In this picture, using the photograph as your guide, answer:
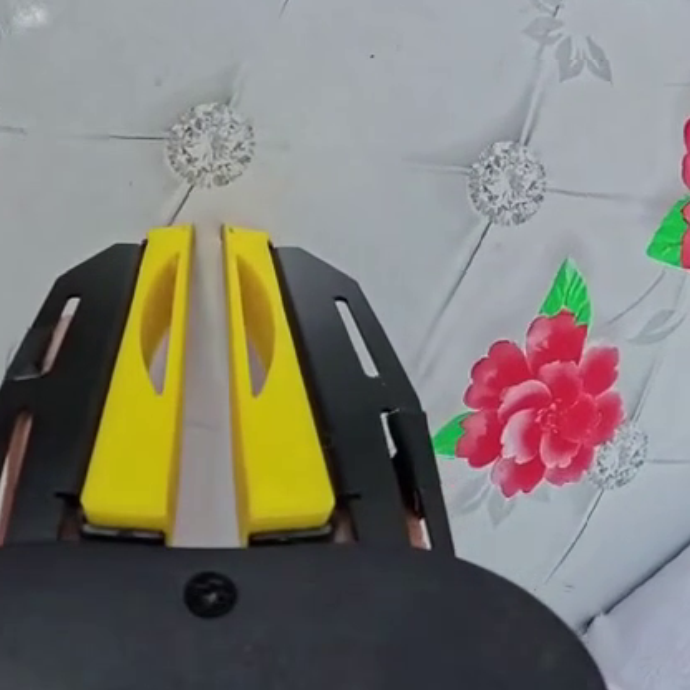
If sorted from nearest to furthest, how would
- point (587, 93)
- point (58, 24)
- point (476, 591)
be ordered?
point (476, 591) → point (58, 24) → point (587, 93)

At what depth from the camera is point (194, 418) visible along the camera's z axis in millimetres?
192

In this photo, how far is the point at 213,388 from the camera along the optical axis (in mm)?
190

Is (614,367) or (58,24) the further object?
(614,367)

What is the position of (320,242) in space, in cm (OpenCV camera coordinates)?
(-0.9, -4.0, 18.2)

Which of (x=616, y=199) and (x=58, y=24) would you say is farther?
(x=616, y=199)

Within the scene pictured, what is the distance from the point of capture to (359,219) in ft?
0.598

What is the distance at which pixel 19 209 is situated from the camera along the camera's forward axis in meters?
0.162

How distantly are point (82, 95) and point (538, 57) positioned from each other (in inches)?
8.10

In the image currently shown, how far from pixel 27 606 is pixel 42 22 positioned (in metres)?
0.226

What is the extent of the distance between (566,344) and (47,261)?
0.763 ft

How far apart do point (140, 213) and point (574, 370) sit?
0.204m

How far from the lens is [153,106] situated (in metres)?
0.161

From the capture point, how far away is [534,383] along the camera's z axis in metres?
0.208

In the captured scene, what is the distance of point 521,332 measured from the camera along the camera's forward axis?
0.202 meters

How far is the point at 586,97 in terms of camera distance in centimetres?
18.4

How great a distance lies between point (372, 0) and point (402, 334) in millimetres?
141

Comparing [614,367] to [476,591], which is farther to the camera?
[614,367]

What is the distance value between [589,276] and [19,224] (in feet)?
0.843

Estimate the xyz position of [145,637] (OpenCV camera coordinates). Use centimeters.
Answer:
(-2.1, 3.6, 4.7)

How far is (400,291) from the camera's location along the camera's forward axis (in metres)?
0.191

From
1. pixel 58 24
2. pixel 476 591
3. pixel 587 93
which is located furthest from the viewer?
pixel 587 93

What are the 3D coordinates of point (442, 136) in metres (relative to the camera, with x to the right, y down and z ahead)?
(0.043, -0.082, 0.180)
